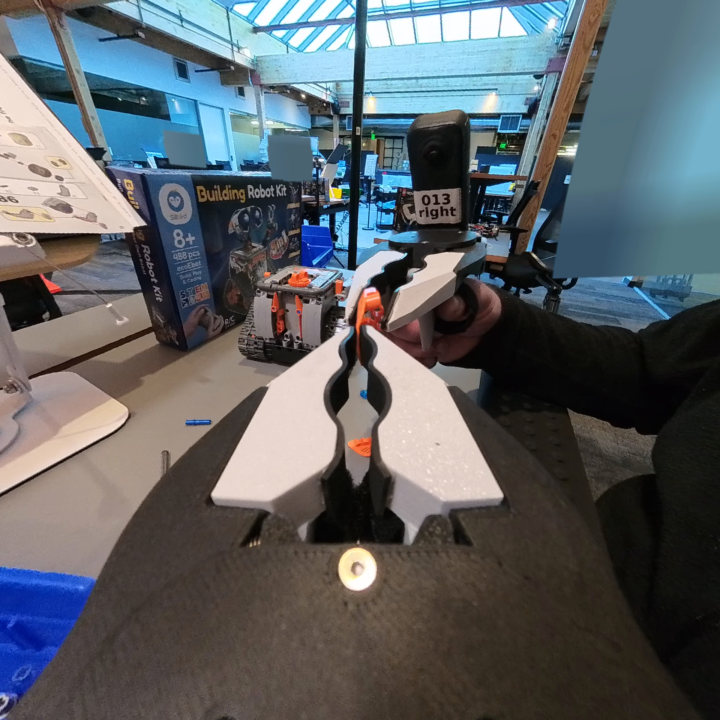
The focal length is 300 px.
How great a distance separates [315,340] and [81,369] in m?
0.309

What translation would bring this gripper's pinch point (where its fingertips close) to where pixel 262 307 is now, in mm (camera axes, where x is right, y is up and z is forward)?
(-121, 49, 223)

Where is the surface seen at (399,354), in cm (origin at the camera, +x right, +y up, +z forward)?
(1.4, 0.2, 11.0)

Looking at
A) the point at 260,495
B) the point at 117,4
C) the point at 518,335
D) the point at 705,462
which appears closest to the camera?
the point at 260,495

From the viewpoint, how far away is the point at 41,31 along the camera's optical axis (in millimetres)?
4525

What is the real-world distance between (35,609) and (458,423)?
0.175 m

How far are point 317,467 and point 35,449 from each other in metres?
0.360

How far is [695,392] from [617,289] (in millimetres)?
4211

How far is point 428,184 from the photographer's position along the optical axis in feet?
0.804

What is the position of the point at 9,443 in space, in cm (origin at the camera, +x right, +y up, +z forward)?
(-32.2, -7.6, 27.7)

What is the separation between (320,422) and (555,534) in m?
0.056

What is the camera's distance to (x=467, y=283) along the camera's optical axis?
0.237m

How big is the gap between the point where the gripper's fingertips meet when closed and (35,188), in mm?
341

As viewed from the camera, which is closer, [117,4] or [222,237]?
[222,237]

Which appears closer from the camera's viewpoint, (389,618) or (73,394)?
(389,618)

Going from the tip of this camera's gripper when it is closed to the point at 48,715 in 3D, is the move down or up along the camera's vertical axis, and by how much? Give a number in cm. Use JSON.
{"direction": "down", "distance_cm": 6.1}

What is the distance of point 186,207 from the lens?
1.231ft

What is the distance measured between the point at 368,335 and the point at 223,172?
44.2cm

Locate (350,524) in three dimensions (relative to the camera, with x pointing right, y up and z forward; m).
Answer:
(-0.008, -0.127, 0.233)

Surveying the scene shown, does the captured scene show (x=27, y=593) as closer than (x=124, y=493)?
Yes

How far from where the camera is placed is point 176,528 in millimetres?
58

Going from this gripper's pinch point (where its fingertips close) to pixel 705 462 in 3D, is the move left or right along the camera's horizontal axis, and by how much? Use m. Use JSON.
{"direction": "right", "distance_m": 0.220}

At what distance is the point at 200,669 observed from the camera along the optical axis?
1.56 inches

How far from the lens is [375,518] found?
0.775 ft

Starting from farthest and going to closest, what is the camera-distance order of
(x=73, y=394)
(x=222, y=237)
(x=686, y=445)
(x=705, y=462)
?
(x=222, y=237), (x=73, y=394), (x=686, y=445), (x=705, y=462)

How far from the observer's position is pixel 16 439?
28.6 cm

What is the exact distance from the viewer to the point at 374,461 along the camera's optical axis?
7.2 centimetres
